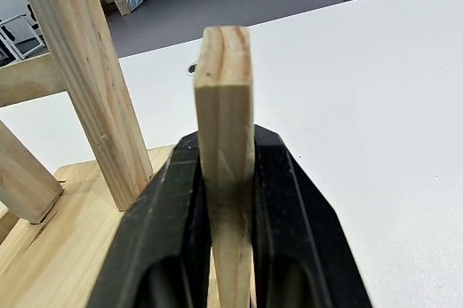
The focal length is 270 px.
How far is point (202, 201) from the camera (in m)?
0.066
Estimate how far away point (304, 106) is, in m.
0.266
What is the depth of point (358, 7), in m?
0.394
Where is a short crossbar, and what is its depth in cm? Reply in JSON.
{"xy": [225, 82], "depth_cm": 5.7}
